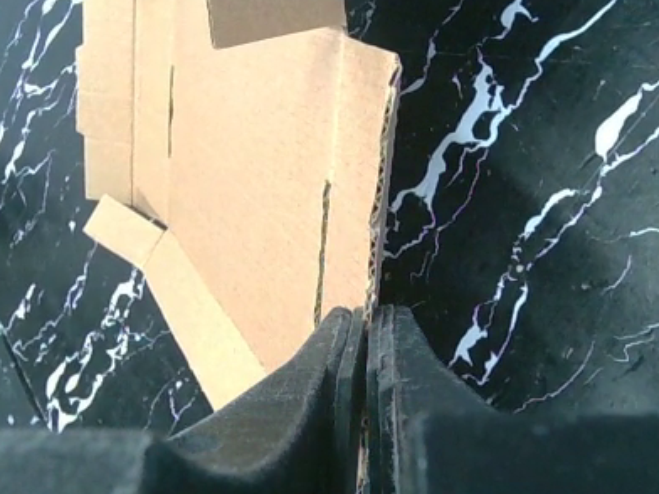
### Is the spot at <69, 204> farther from the camera than the spot at <271, 407>, or is it the other way around?
The spot at <69, 204>, by depth.

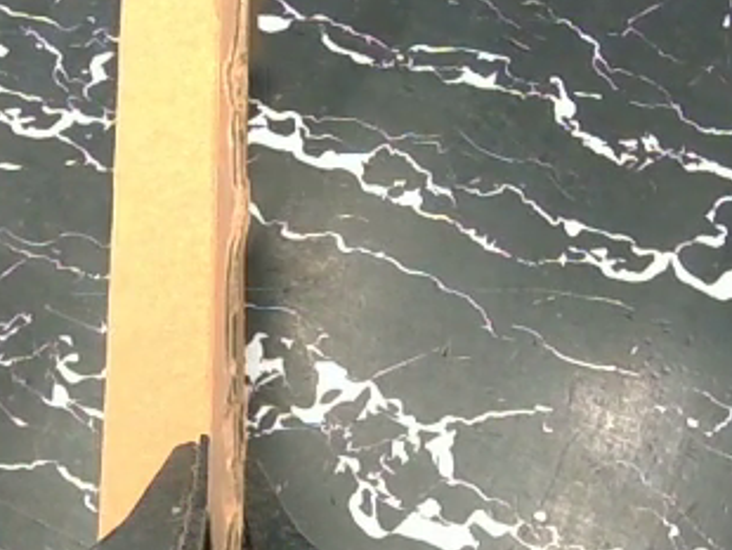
### Is the spot at <171, 10> farther from the camera than the spot at <364, 293>, or is it the other way around?
The spot at <364, 293>, by depth.

